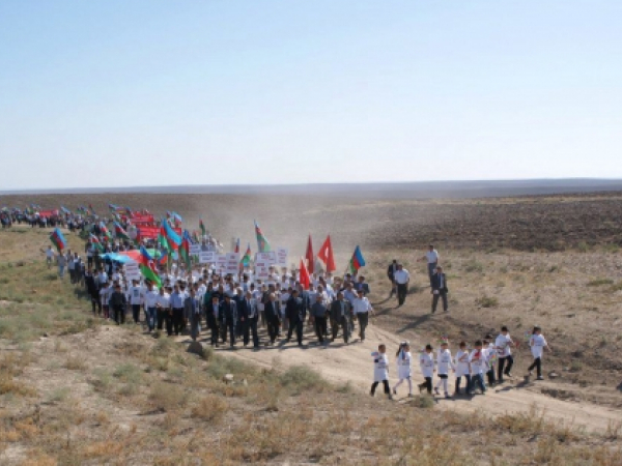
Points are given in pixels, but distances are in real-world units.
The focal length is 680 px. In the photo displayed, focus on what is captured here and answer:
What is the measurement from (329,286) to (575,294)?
30.6 ft

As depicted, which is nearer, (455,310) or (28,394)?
(28,394)

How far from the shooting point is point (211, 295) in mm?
19533

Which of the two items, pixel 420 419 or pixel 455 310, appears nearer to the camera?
pixel 420 419

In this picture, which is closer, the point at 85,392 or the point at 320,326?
the point at 85,392

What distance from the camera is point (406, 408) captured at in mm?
13681

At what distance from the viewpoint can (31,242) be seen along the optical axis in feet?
171

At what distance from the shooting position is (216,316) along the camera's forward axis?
63.8 feet

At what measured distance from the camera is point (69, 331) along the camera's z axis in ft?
56.6

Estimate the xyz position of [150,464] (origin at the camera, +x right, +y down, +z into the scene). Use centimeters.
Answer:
(-228, 330, 960)

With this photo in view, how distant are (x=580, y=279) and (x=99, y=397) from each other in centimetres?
2074

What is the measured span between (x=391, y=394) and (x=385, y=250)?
91.5ft

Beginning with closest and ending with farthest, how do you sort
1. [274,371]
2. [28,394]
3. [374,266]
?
1. [28,394]
2. [274,371]
3. [374,266]

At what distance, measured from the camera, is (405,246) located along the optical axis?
44.1 m

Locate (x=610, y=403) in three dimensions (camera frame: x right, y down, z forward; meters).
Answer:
(6.75, 3.85, 15.44)

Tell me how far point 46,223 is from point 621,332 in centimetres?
5996

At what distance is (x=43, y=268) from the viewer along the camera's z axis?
34783 mm

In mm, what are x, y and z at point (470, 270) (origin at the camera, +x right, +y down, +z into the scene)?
(7395, 1761, 31647)

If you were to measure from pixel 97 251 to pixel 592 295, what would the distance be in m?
21.6

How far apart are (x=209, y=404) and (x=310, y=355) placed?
23.0 ft

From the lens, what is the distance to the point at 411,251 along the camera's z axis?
41.1m

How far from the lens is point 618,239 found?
4090 centimetres

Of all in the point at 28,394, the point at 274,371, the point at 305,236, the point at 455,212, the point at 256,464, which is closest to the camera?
the point at 256,464
